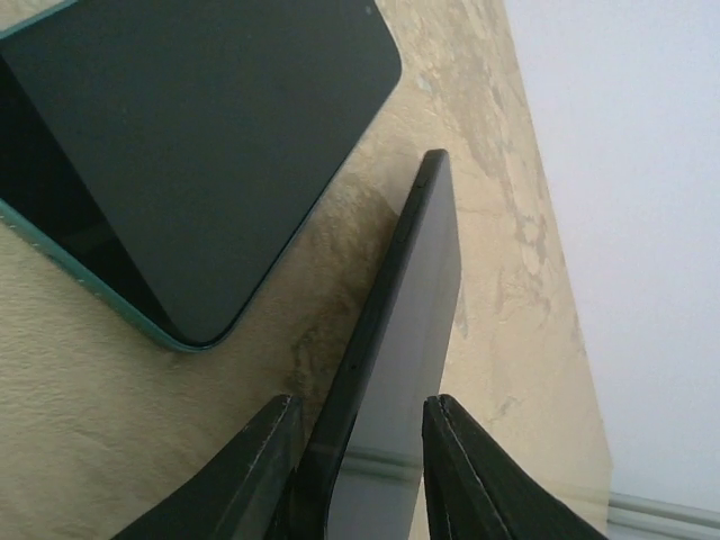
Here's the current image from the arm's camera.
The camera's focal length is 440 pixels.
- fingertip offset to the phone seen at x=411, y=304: 1.4 centimetres right; 0.6 centimetres up; 3.9 centimetres forward
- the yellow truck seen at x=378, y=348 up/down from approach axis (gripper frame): no yellow truck in view
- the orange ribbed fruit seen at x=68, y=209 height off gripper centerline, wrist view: no orange ribbed fruit in this image
